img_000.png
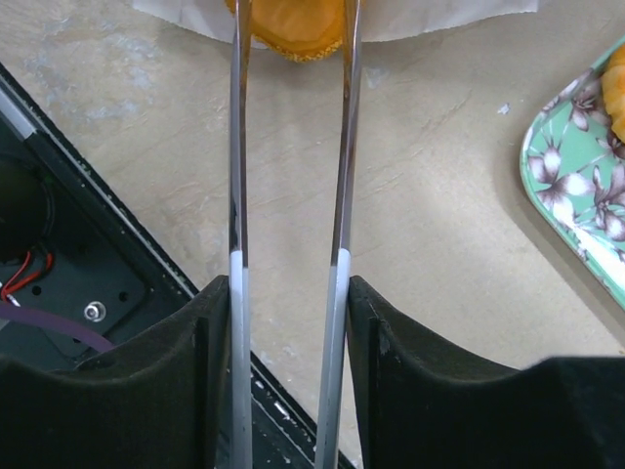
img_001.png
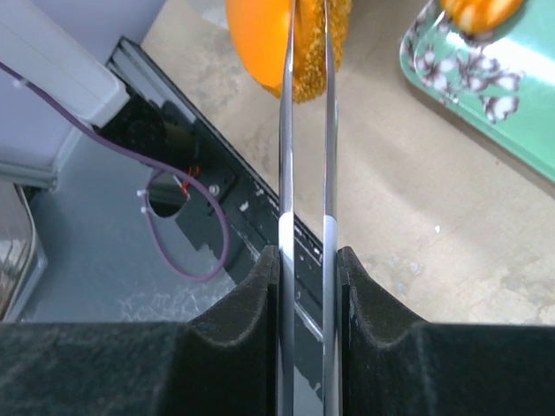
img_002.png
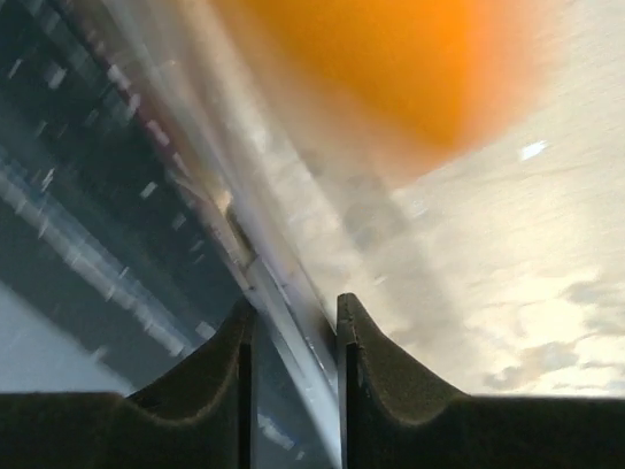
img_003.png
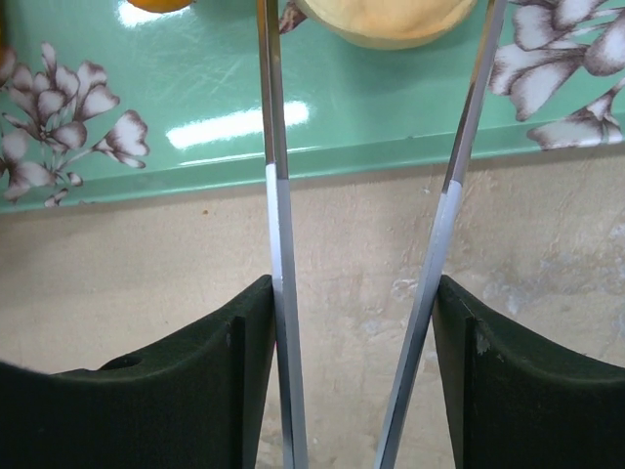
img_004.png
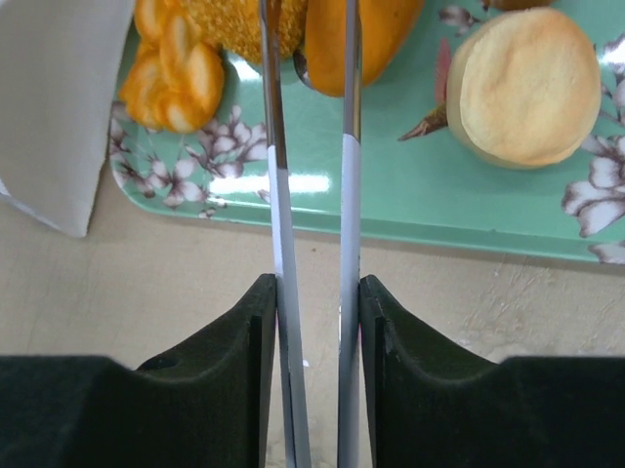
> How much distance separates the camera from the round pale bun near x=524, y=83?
About 20.4 cm.
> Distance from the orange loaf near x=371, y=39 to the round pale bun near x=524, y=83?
About 8.0 cm.
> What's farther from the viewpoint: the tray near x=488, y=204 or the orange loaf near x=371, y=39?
The tray.
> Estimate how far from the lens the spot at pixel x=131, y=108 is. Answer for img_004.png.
About 29.6 cm.
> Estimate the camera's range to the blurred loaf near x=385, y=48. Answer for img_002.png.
About 14.5 cm.
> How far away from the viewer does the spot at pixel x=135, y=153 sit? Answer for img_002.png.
About 17.2 cm.
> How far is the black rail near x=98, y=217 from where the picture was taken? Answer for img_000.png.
About 26.8 cm.
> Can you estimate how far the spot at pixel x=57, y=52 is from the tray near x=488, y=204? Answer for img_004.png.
About 28.5 cm.
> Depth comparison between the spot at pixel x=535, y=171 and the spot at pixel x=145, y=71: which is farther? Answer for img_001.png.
The spot at pixel x=145, y=71.
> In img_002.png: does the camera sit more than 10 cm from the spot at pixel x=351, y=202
Yes.
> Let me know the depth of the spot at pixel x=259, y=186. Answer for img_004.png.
About 30.0 cm.
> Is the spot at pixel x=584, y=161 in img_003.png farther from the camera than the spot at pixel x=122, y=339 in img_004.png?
No.
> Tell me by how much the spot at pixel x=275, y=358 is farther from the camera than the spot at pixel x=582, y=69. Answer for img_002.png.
About 10.1 cm.
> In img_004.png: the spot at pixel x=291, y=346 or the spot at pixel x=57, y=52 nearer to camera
The spot at pixel x=291, y=346.
